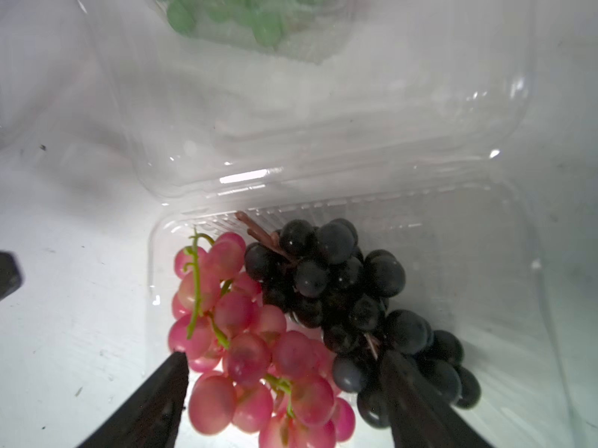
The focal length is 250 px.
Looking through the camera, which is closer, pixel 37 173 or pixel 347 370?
pixel 347 370

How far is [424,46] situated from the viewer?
17.0 cm

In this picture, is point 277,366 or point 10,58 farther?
point 10,58

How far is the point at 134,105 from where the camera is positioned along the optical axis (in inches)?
7.79

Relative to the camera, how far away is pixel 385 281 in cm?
12.0

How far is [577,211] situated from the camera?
0.491ft

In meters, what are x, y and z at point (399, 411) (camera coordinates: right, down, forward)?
(0.033, 0.057, 0.085)

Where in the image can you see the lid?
[316, 127]

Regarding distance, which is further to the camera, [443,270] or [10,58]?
[10,58]

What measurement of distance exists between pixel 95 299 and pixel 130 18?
222mm

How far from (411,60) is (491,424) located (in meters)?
0.208

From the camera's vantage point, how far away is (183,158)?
0.612 ft

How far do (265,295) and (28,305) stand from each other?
0.712ft

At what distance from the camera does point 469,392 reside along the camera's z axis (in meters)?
0.126

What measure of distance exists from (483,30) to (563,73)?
5.2cm

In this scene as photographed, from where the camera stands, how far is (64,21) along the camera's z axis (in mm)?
219

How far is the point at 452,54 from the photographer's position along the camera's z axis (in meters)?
0.167

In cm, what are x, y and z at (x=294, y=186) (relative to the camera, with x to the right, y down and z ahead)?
(-0.3, -2.4, 17.2)
